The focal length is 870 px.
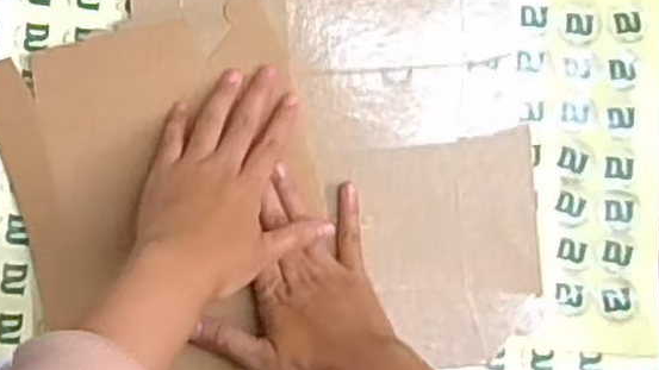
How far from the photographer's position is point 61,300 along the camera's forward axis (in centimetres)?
54.2

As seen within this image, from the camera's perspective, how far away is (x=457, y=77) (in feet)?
1.865

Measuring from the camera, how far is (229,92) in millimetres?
539

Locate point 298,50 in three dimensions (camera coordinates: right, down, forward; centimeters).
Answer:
(-2.0, -8.7, 55.7)

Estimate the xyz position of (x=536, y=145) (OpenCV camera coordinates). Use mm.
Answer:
(135, -26, 574)

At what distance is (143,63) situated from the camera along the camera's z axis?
0.548 m

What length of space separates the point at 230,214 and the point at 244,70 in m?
0.108

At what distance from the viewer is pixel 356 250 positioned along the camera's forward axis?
547 mm

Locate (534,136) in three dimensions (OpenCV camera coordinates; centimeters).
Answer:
(13.4, -3.2, 57.4)

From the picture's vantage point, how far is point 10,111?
533 millimetres

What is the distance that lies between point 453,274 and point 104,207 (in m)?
0.225

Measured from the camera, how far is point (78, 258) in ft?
1.788

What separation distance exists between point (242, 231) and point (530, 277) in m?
0.196

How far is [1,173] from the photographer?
0.534 meters

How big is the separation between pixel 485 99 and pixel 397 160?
7.1 centimetres

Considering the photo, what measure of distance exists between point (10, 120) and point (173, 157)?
0.365 feet

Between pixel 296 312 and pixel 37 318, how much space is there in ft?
0.538

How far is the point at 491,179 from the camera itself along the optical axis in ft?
1.868
